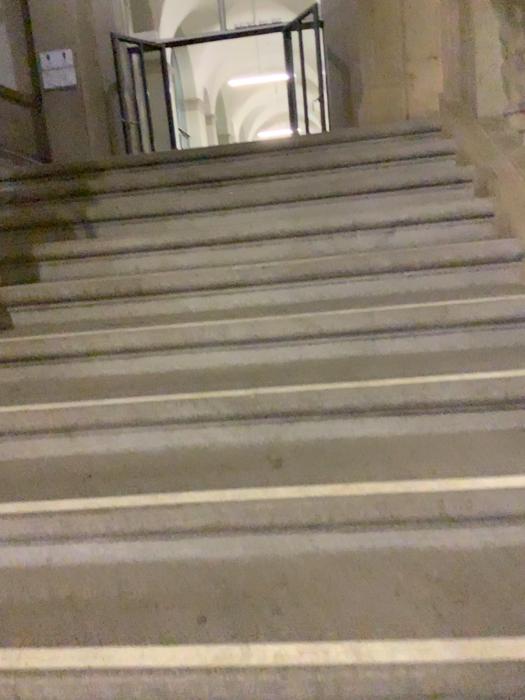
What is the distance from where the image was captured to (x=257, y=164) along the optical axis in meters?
3.01

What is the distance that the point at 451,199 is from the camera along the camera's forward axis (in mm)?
2457

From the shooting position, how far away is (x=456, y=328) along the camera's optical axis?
1.82 m

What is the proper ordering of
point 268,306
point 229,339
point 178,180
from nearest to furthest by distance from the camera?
point 229,339 < point 268,306 < point 178,180

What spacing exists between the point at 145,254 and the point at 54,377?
729 mm

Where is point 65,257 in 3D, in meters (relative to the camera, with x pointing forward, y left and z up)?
(2.55, 0.86, 0.38)

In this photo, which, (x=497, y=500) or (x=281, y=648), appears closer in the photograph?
(x=281, y=648)

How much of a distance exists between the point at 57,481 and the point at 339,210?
1.60 metres

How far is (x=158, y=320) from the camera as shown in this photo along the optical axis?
2020 millimetres

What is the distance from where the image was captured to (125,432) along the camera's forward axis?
5.43 feet

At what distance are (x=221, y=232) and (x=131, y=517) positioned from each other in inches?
55.4

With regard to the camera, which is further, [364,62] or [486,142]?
[364,62]

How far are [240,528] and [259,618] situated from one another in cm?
24

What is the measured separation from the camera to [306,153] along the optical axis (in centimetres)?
303

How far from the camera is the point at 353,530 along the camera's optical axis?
1.32m

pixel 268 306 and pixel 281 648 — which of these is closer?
pixel 281 648

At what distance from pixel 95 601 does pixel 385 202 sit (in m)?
1.93

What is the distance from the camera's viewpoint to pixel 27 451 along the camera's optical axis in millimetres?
1639

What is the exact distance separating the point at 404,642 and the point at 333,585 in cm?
21

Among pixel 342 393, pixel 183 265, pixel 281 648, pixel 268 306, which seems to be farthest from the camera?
pixel 183 265

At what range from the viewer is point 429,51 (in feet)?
9.90

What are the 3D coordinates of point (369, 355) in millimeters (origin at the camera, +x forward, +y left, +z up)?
(1755, -327, -40)

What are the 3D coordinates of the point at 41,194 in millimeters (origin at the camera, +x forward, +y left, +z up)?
(3256, 1240, 834)
